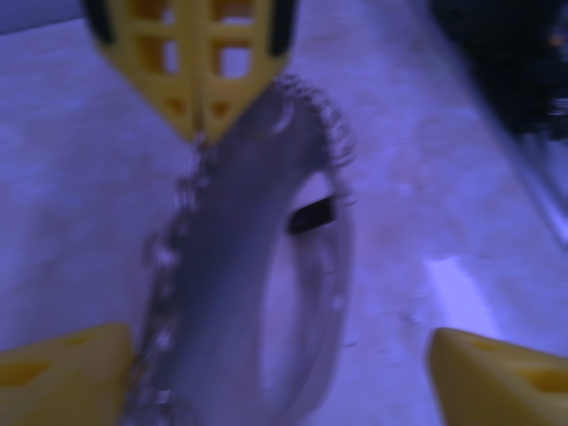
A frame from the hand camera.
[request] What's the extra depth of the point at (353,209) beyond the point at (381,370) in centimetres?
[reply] 5.8 centimetres
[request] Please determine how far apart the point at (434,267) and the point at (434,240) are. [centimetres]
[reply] 1.9 centimetres
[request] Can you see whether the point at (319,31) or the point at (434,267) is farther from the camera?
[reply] The point at (319,31)
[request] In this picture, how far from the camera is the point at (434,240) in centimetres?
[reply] 23.4 centimetres
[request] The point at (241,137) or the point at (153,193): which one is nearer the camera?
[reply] The point at (241,137)
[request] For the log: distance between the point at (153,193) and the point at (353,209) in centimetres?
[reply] 16.4 centimetres
